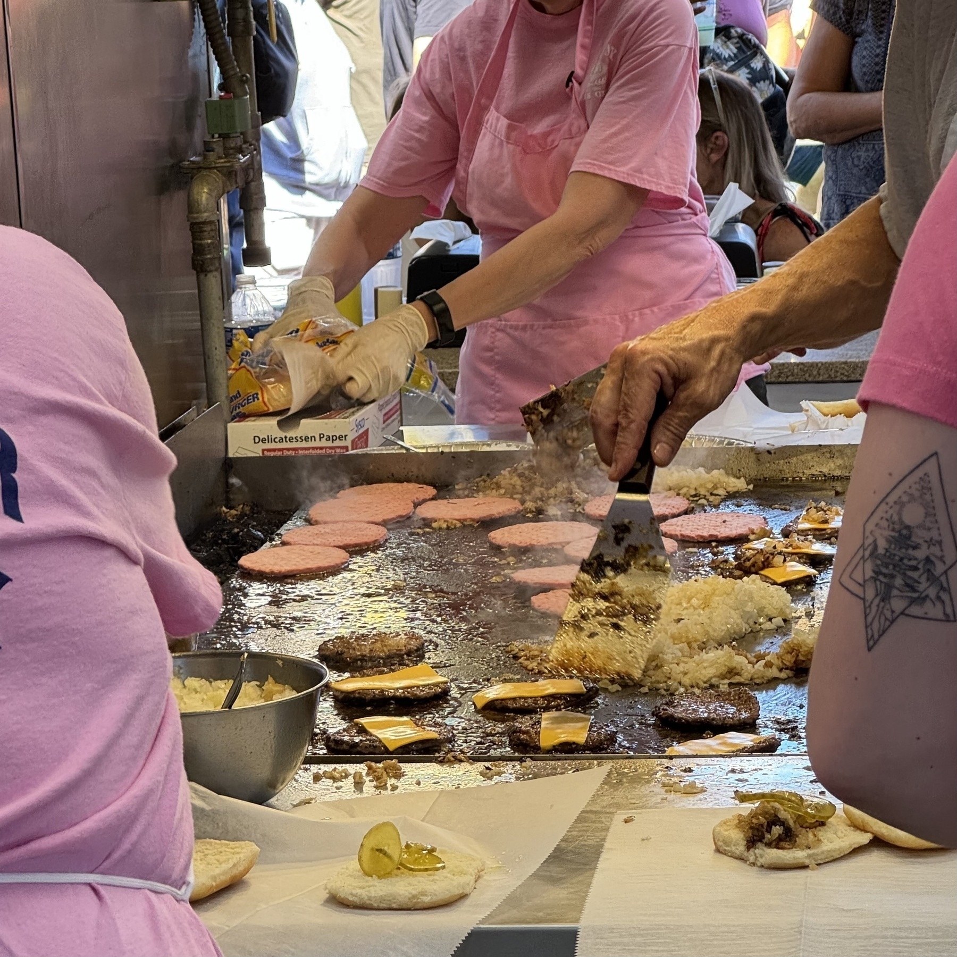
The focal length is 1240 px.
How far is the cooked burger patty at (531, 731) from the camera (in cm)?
191.0
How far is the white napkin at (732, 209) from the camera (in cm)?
531.2
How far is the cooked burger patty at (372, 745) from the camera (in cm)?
193.1
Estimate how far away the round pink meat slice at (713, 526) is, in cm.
299.2
